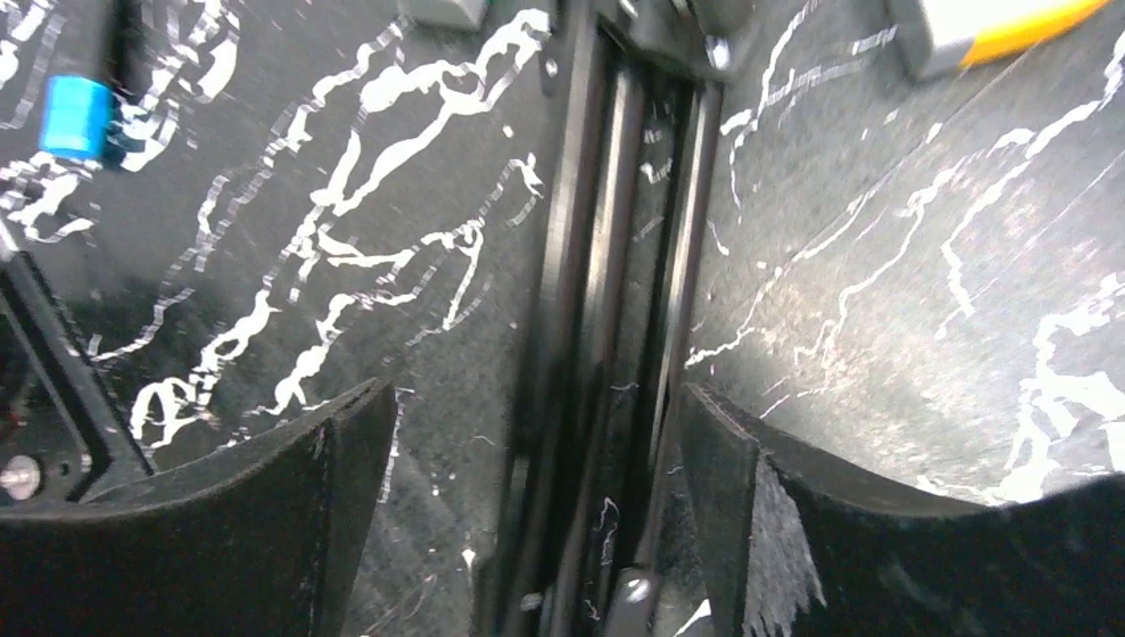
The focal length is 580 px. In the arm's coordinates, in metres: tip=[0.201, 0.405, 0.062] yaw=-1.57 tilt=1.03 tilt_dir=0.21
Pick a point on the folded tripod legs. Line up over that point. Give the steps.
Folded tripod legs: pixel (605, 332)
Going straight down, the gripper lands at: (569, 392)
Offset right in the picture: about 0.011 m
Offset up in the picture: about 0.019 m
Picture right, in the arm's axes = (cos(yaw), sin(yaw)) = (cos(-1.57), sin(-1.57)) = (0.001, -1.000)
Picture up, in the arm's axes = (-sin(yaw), cos(yaw)) = (1.000, 0.001)
Move = offset right * picture right + offset up * picture up = 0.011 * (0.001, -1.000) + 0.019 * (1.000, 0.001) = (0.019, -0.011) m
New position = tip + move = (0.201, 0.405) + (0.019, -0.011) = (0.220, 0.394) m
Length of the move = sqrt(0.019^2 + (-0.011)^2) = 0.022 m
Already lined up (within 0.02 m)? 0.022 >= 0.02, so no
